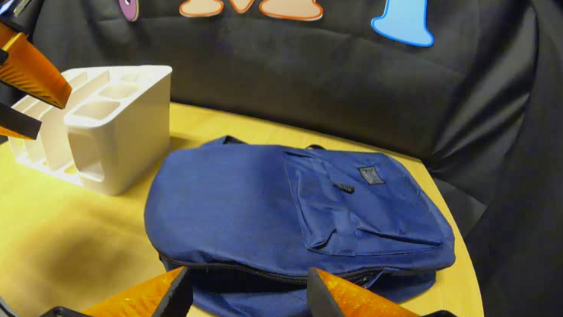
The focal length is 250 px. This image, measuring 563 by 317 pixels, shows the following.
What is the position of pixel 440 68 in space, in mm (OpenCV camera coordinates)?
(435, -277, 512)

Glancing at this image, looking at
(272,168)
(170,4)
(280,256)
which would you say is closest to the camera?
(280,256)

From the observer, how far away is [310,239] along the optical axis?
24.4cm

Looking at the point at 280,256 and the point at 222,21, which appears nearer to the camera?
the point at 280,256

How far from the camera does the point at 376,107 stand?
2.003 feet

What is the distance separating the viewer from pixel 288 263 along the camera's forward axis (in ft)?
0.705

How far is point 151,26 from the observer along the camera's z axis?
56.8 cm

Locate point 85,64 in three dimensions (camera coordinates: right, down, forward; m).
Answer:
(-0.710, -0.416, 0.613)

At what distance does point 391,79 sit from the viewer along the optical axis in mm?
562

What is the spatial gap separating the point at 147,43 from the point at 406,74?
77.4cm

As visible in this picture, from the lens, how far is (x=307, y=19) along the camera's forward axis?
518 millimetres

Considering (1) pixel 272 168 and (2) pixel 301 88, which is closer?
(1) pixel 272 168

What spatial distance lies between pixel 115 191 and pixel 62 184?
158 millimetres

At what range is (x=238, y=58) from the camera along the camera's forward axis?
2.007 ft

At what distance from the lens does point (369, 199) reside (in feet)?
1.064

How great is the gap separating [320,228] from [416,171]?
0.482 meters

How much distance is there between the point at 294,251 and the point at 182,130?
0.493 meters

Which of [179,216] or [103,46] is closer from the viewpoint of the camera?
[179,216]

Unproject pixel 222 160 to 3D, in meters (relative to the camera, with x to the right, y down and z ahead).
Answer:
(-0.082, 0.003, 0.334)

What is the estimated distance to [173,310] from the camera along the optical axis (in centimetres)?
9.0

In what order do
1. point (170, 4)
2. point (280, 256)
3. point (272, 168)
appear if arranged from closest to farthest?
point (280, 256), point (272, 168), point (170, 4)

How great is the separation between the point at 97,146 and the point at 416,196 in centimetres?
51.2

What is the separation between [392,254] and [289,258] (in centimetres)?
12.5
